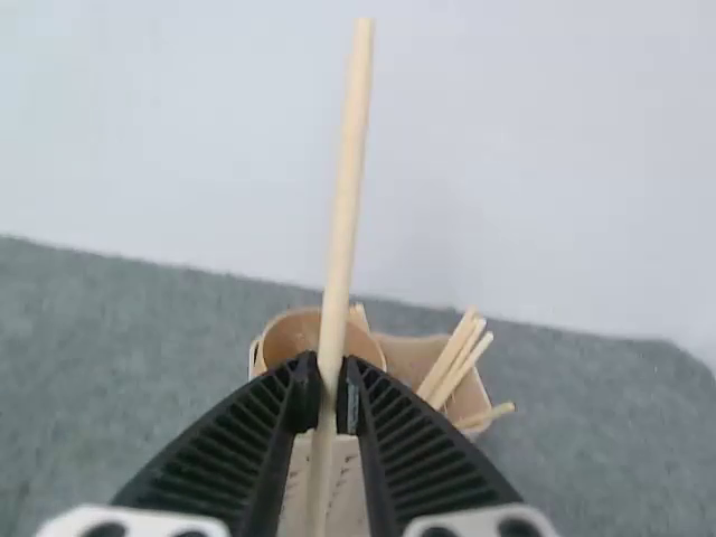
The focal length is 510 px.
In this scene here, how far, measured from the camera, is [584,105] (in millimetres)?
489

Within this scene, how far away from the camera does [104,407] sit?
444 millimetres

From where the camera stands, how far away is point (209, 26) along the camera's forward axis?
471 millimetres

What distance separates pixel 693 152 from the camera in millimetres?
509

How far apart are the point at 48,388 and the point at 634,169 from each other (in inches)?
23.61

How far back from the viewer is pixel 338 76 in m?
0.490

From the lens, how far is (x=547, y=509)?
42.5cm

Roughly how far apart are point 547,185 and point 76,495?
51.5 centimetres

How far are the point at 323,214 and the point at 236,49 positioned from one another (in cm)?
19.4

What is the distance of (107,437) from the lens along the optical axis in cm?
42.3

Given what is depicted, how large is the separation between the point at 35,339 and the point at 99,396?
0.321 ft

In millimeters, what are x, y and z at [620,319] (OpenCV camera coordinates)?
(340, 71, 646)

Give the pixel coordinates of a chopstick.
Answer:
(347,168)

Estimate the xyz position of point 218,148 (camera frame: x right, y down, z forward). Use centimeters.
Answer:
(-14.3, -12.3, 54.6)

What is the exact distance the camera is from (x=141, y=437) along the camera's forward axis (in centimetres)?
42.6
